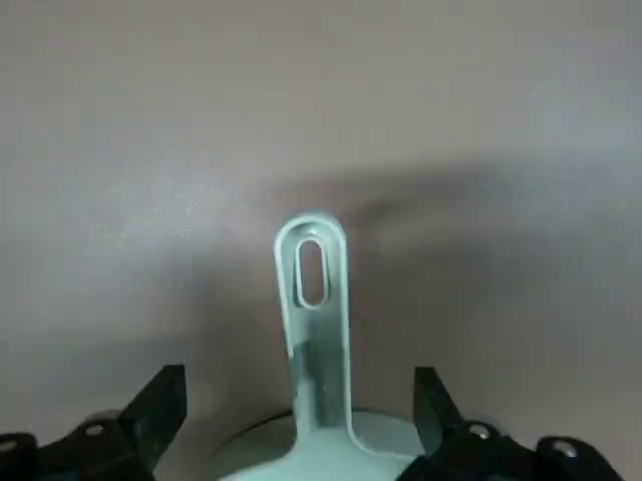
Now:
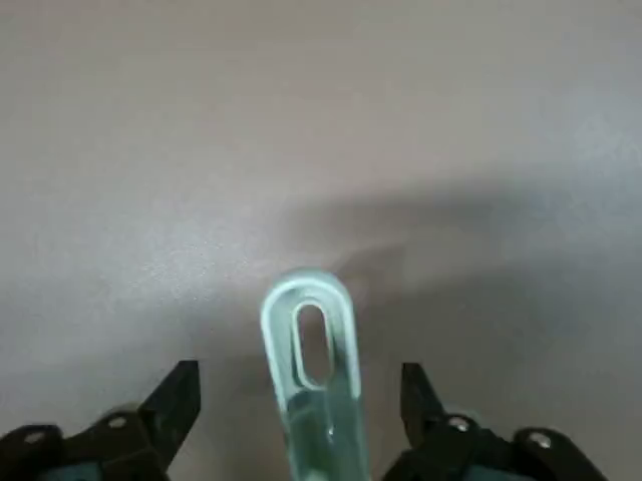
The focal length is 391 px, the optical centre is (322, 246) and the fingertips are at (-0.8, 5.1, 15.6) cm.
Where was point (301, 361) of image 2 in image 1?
[301, 287]
